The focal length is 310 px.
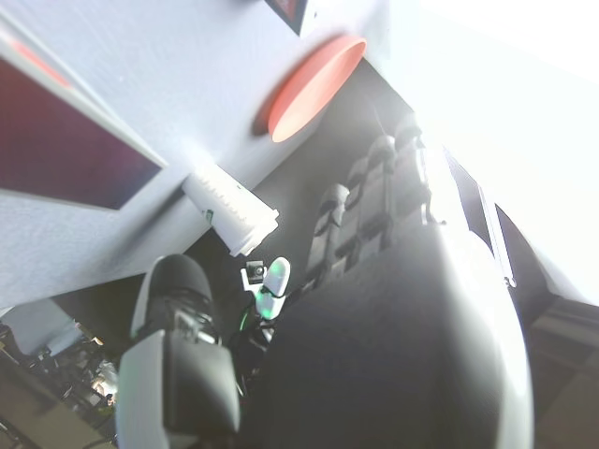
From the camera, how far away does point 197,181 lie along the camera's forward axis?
0.436 metres
